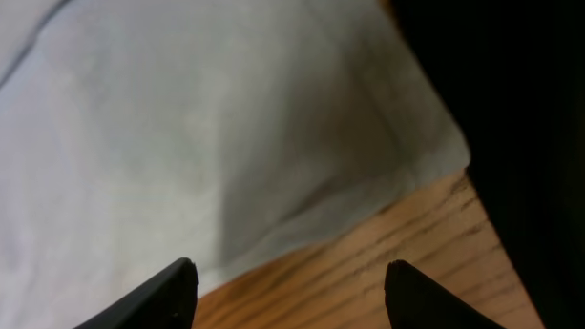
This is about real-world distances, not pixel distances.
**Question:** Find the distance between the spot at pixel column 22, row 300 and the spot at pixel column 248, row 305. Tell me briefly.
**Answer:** approx 12.4 cm

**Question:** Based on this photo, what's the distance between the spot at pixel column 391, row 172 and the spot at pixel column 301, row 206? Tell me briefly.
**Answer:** approx 3.5 cm

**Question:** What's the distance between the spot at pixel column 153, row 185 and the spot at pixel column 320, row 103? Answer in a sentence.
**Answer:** The distance is about 7.3 cm.

